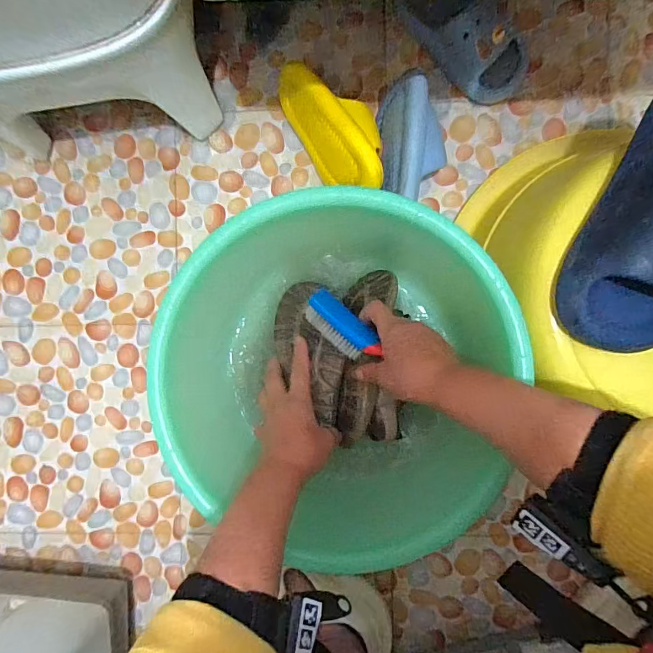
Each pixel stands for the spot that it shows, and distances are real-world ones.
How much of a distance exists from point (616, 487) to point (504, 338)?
0.19 m

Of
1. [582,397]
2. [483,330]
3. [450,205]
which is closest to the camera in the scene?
[582,397]

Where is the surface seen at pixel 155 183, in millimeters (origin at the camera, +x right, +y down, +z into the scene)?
(-246, -206, 604)

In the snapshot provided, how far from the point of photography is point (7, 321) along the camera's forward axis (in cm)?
61.1

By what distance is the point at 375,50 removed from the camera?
1.909ft

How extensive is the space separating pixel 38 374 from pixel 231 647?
0.51 meters

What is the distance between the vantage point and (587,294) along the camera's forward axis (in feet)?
1.22

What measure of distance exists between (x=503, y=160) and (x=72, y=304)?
64.0 centimetres

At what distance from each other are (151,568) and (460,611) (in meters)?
0.44

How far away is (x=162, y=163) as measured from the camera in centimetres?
60.3

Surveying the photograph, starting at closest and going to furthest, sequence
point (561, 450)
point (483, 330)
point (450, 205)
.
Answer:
point (561, 450) < point (483, 330) < point (450, 205)

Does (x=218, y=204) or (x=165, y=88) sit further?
(x=218, y=204)

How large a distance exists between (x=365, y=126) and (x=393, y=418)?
366 millimetres

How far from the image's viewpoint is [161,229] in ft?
1.97

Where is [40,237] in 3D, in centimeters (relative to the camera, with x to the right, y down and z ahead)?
(-41.8, -13.0, 61.2)

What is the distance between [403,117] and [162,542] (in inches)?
25.70

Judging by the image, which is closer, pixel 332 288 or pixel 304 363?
pixel 304 363

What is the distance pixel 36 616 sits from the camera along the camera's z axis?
476 millimetres

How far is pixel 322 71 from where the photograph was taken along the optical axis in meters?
0.59

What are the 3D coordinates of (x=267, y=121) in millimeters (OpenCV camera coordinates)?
(-84, -289, 592)

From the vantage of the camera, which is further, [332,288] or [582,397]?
[332,288]

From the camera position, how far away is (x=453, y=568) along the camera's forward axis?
1.913 feet

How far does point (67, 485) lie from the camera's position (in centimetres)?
60.1
